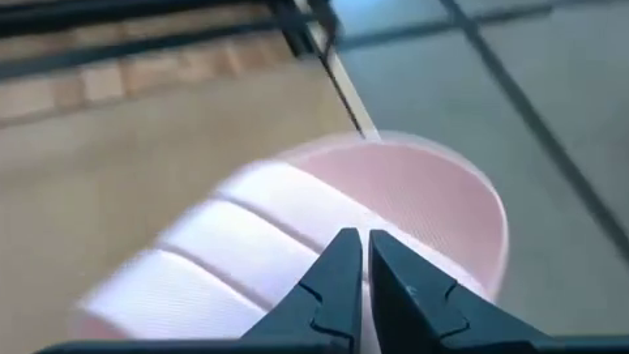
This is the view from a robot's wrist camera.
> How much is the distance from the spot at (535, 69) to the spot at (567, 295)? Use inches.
Close to 39.7 in.
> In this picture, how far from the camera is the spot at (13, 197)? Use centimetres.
31.4 cm, roughly.
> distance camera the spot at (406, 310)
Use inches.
Its depth is about 2.9 in.
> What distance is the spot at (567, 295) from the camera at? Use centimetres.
Around 132.1 cm.
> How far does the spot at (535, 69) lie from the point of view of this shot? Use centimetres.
It's roughly 183.3 cm from the lens.
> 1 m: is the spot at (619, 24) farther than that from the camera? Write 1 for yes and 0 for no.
1
